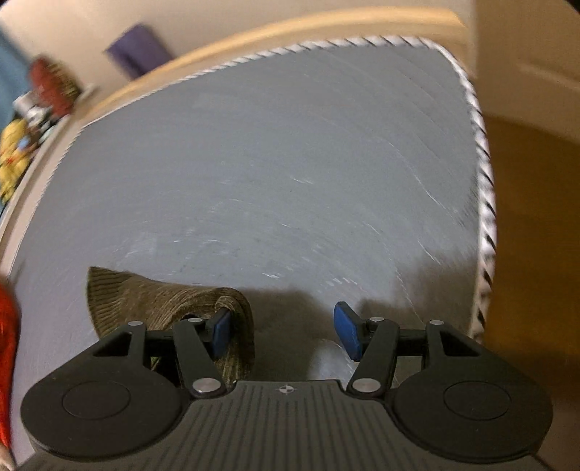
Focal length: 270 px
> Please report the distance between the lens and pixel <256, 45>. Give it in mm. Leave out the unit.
359
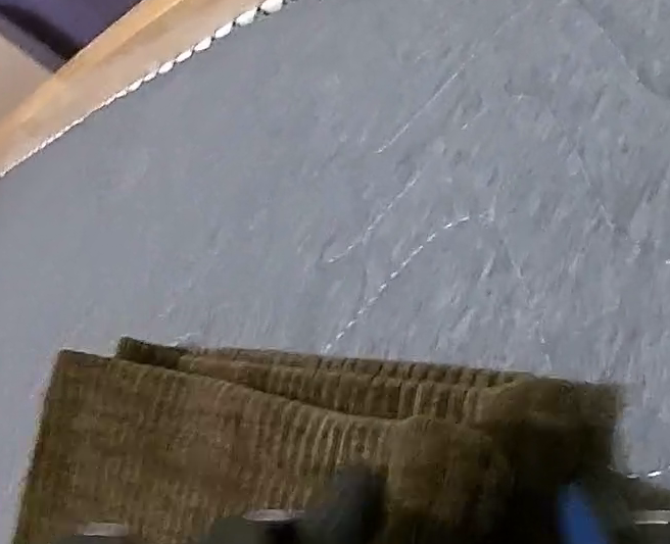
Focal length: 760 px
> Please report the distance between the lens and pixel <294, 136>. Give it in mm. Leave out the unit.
342
